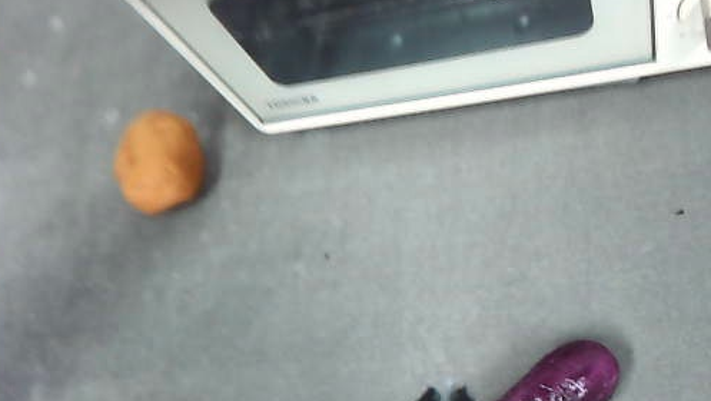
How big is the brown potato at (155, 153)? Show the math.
Real size ~ 7.9 cm
Edges: (141, 115), (174, 205)
Apparent size = sqrt((174 - 141)**2 + (205 - 115)**2) = 96 px
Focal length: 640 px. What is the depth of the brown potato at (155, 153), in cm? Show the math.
Depth = focal length * real size / apparent size = 640 * 7.9 / 96 = 52.7 cm
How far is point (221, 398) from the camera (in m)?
0.457
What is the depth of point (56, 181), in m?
0.593
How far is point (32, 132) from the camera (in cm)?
63.0
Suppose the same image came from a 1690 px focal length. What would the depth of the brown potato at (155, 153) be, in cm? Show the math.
Depth = focal length * real size / apparent size = 1690 * 7.9 / 96 = 139.1 cm
